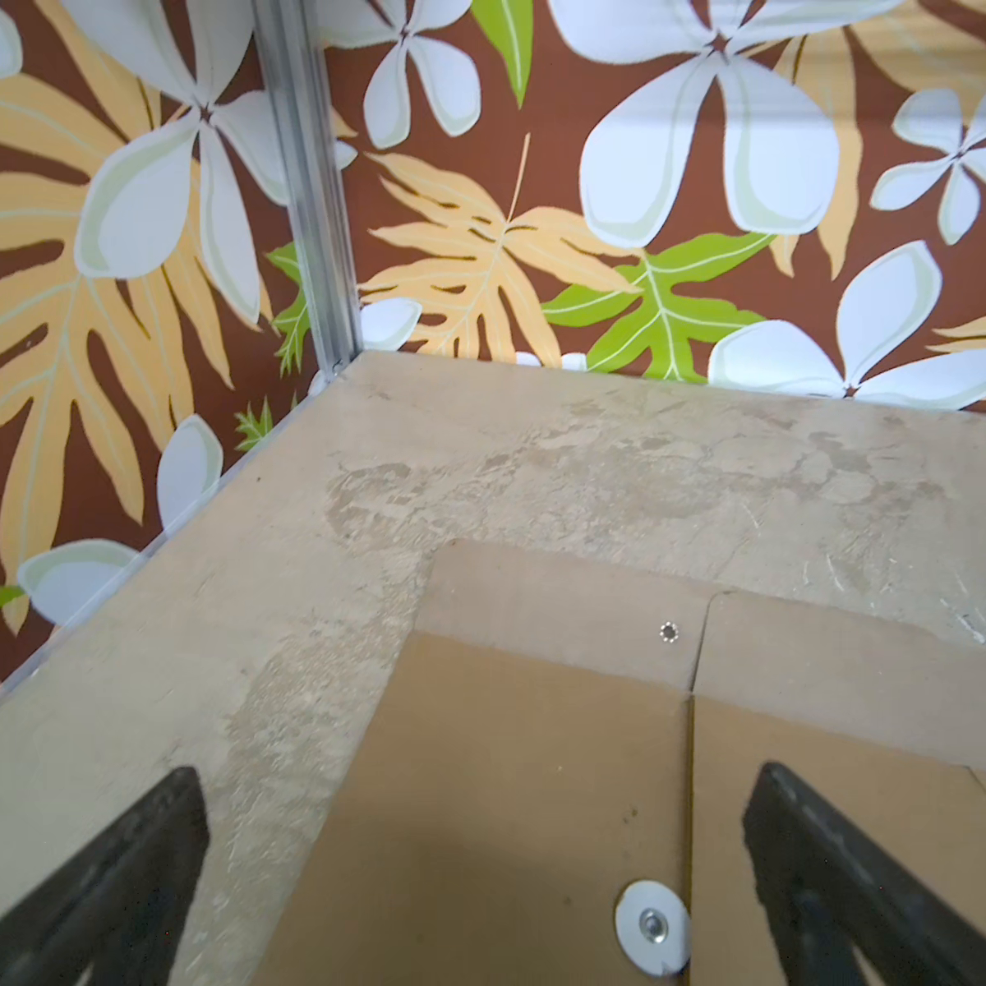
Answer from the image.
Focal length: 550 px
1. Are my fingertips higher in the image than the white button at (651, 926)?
Yes.
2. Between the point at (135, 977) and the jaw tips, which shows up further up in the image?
In the image, the jaw tips appear further up.
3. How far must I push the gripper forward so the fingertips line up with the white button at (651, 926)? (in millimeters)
Roughly 34 millimeters.
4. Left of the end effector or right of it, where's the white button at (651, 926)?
From what I can see, right.
